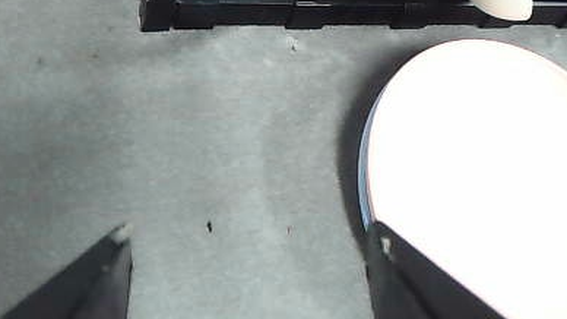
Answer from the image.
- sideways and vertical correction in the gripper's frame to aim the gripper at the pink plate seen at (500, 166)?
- Aligning the claw with the pink plate seen at (500, 166) in the end effector's frame takes 15cm right and 12cm down.
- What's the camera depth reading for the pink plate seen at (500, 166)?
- Looking through the camera, the pink plate is about 40cm away.
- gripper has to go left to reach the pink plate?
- No
